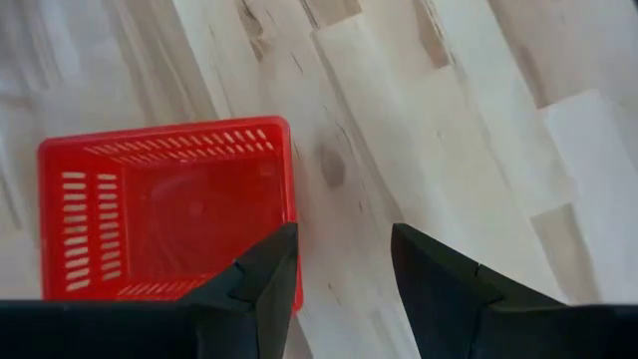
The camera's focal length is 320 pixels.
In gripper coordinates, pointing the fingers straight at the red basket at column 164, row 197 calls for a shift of 13.2cm to the left and 4.1cm down.
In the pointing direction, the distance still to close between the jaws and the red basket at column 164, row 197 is 13.3cm.
